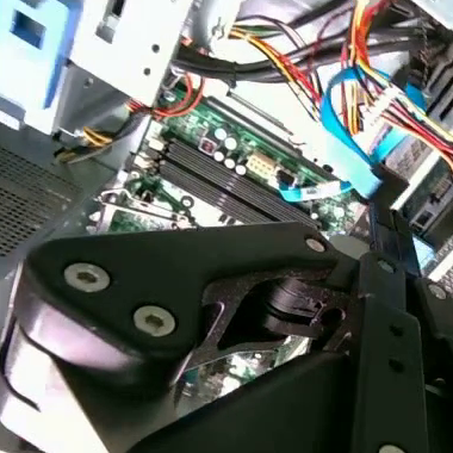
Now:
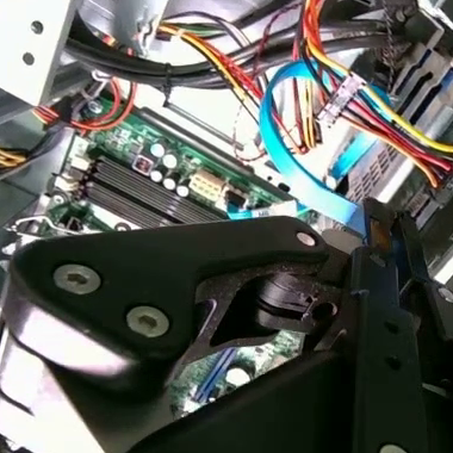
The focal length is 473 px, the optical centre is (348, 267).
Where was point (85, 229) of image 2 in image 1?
[155, 201]
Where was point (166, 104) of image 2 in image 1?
[228, 93]
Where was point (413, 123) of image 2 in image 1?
[442, 118]
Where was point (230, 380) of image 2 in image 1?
hidden
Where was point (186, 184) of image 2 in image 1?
[244, 163]
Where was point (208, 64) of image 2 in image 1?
[268, 62]
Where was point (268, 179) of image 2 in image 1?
[314, 161]
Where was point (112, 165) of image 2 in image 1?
[182, 146]
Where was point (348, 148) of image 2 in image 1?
[386, 136]
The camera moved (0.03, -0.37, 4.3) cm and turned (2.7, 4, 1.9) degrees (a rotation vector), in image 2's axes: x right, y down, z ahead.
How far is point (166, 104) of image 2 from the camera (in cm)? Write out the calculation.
In image 1: (228, 93)
Lens distortion: small
Corrected for the turn = (228, 93) rotated by (-2.7, -4, -1.9) degrees = (189, 119)
Disparity in x = 189 − 166 = 23 px
Pixels from centre = 189 − 348 = -159 px
Depth = (focal length × move right − pixels from centre × move ahead) / disparity = (473 × 0.03 − (-159) × 4.3) / 23 = (14.19 − (-683.7)) / 23 = 697.89 / 23 = 30.3 cm
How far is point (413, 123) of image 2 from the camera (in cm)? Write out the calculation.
In image 1: (442, 118)
Lens distortion: small
Corrected for the turn = (442, 118) rotated by (-2.7, -4, -1.9) degrees = (403, 141)
Disparity in y = 141 − 123 = 18 px
Pixels from centre = 141 − 267 = -126 px
Depth = (focal length × move down − pixels from centre × move ahead) / disparity = (473 × (-0.37) − (-126) × 4.3) / 18 = (-175.01 − (-541.8)) / 18 = 366.79 / 18 = 20.4 cm
